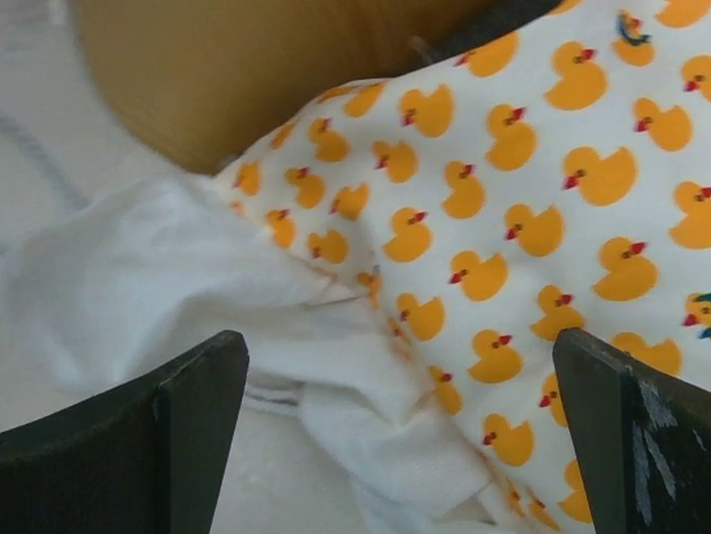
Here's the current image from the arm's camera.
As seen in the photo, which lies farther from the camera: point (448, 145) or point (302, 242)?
Point (302, 242)
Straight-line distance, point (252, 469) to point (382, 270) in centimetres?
18.7 centimeters
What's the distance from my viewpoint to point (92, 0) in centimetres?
15.0 centimeters
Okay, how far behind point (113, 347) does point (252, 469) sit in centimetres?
13.4 centimeters
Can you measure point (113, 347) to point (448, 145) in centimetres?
11.6 centimeters
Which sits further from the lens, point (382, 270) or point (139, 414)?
Point (382, 270)
